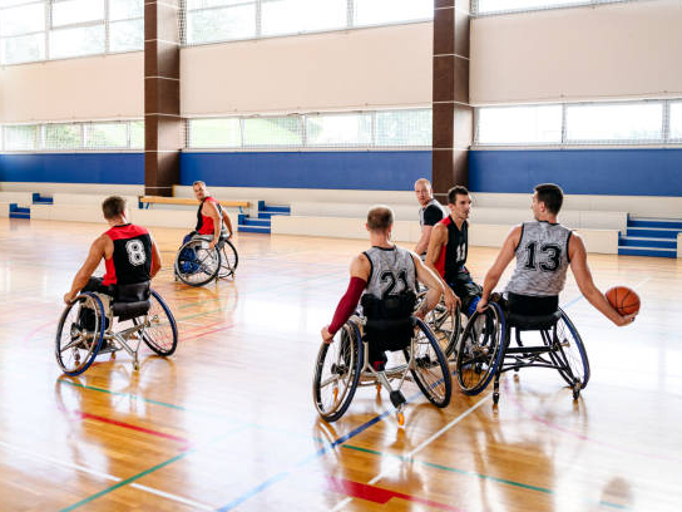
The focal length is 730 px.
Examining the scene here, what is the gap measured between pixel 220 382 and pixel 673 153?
1099 cm

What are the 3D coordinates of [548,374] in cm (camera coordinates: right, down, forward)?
(138, 79, 485)

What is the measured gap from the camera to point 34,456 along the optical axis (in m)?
3.40

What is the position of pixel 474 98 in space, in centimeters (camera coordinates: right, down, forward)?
(265, -312, 1450)

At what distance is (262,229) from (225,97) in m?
3.64

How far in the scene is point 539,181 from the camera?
1424 centimetres

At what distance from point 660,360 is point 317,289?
406 centimetres

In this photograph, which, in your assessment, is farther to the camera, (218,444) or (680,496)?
(218,444)

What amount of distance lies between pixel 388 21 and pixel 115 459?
43.8 feet

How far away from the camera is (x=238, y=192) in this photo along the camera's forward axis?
17828mm

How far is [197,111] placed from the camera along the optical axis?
59.0 ft

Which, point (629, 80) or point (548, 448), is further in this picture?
point (629, 80)

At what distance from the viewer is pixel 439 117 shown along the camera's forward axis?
1423 centimetres

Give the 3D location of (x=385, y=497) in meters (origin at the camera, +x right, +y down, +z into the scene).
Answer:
(0.18, 0.98, 2.97)

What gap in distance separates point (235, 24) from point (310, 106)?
9.64 ft

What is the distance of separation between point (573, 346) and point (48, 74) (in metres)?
18.2

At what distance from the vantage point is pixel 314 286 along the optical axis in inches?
337

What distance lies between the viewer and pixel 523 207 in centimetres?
1440

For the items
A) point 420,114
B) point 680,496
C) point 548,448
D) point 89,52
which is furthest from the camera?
point 89,52

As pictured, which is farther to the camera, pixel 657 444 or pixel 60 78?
pixel 60 78

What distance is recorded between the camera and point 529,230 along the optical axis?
4.09 meters

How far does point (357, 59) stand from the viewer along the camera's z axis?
15.6 m

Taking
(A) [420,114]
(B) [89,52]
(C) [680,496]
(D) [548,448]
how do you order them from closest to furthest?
(C) [680,496] → (D) [548,448] → (A) [420,114] → (B) [89,52]
